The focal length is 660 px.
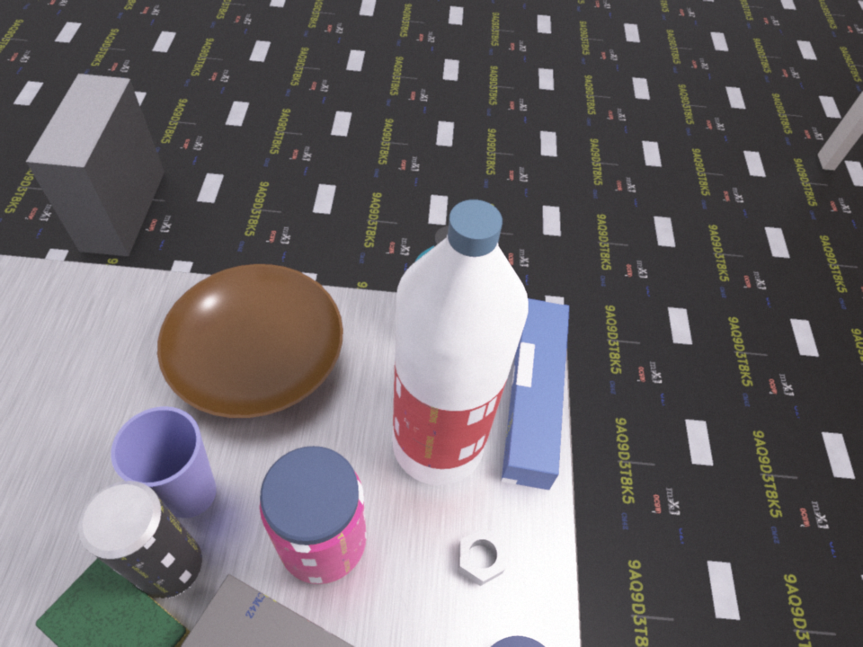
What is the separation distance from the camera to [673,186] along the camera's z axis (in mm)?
2101

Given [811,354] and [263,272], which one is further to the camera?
[811,354]

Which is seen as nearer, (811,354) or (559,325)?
(559,325)

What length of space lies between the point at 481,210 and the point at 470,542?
311 mm

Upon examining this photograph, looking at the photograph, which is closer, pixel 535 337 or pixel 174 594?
pixel 174 594

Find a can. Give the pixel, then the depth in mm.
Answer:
(140, 539), 440 mm

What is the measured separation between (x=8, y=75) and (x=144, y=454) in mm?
2238

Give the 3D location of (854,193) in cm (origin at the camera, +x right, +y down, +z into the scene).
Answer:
(136.2, -41.8, 213.2)

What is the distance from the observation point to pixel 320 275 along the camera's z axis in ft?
5.975

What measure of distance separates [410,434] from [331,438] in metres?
0.119

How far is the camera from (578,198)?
2.046 metres

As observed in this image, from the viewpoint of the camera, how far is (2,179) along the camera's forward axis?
6.386ft

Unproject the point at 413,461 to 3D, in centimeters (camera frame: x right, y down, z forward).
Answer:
(-1.6, 12.2, 58.3)

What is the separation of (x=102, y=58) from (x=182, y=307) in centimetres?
204.4

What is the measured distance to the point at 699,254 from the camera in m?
1.947

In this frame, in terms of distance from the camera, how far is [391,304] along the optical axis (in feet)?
2.363

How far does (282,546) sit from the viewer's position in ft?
1.548

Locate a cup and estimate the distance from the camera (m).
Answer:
(163,456), 0.566 m

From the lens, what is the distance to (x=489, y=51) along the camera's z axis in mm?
2438
